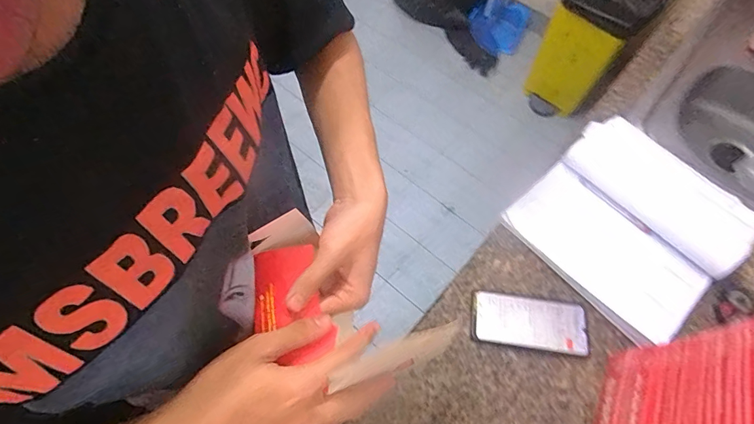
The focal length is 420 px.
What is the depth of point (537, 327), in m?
0.618
